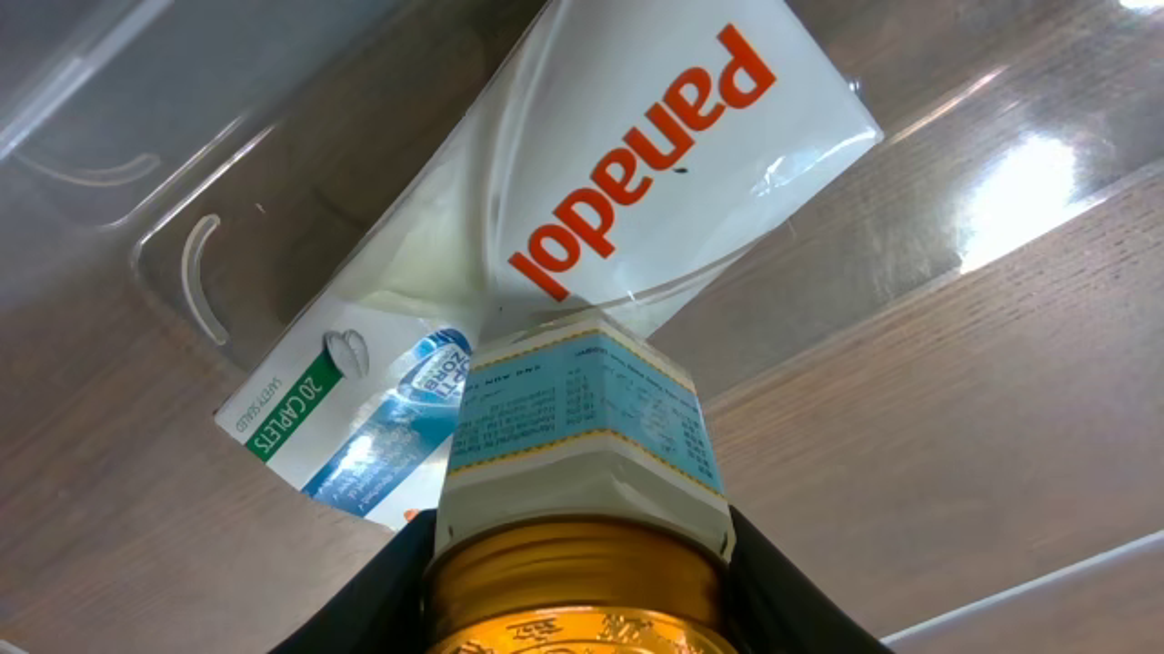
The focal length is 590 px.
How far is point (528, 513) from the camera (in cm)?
6.9
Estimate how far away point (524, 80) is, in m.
0.09
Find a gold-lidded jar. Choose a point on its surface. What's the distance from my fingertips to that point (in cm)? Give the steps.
Where the fingertips would meet: pixel (579, 537), depth ≈ 9.5 cm
Gold-lidded jar: pixel (571, 584), depth ≈ 6.3 cm
Ahead = object depth − fingertip depth = 6.3 − 9.5 = -3.2 cm
Right of the fingertips ≈ 0.0 cm
Down from the fingertips ≈ -0.6 cm
Total distance = √(ahead² + right² + down²) = √((-3.2)² + 0.0² + (-0.6)²) = 3.3 cm
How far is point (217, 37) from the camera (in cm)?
11.1
